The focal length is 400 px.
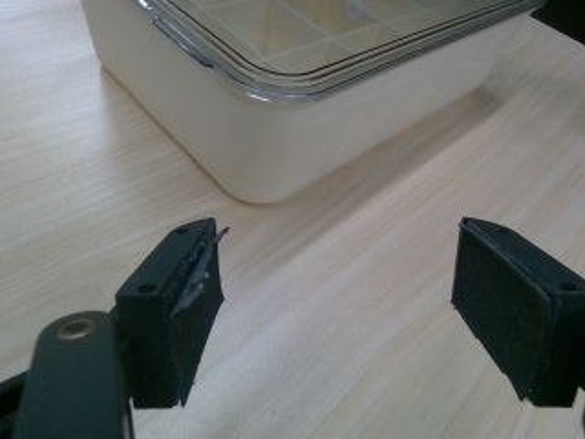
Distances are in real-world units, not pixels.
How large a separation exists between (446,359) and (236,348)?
10.0 cm

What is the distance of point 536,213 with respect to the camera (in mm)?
267

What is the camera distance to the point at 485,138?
31.1cm

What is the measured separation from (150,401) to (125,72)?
22.9 centimetres

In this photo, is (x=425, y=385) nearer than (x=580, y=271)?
Yes

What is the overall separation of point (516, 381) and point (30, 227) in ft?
0.676

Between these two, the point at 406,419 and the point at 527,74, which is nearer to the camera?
the point at 406,419

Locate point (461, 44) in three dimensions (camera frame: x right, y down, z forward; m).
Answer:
(0.106, -0.109, 0.244)

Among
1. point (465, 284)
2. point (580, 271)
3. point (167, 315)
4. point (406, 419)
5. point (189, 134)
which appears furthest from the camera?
point (580, 271)

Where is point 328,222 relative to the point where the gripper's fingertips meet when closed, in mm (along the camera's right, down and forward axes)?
(8, -5, 114)

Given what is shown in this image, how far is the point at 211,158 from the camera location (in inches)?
8.44

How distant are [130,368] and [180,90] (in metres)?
0.162

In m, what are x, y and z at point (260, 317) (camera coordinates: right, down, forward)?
(-0.015, 0.045, 0.184)

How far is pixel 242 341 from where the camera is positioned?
6.92 inches

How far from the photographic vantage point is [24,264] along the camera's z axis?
179mm

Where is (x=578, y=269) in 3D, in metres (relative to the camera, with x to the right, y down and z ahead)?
(0.178, 0.031, 0.242)

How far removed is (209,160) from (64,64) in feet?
0.462

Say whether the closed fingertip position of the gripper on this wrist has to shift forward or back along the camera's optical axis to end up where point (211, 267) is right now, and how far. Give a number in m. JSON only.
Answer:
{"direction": "back", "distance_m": 0.019}

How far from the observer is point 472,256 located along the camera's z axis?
92 millimetres

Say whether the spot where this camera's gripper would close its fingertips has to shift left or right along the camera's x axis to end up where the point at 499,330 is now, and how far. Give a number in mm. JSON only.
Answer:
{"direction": "right", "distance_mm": 31}

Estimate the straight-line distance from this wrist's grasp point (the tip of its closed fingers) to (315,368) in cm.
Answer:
8.6

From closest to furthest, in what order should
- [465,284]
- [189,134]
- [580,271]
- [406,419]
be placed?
[465,284]
[406,419]
[189,134]
[580,271]

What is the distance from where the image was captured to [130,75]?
24.4cm

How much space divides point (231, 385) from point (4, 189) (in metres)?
0.151

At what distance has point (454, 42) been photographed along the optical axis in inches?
8.70

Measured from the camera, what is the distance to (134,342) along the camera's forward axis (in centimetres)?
6.9

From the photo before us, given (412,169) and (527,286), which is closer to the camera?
(527,286)
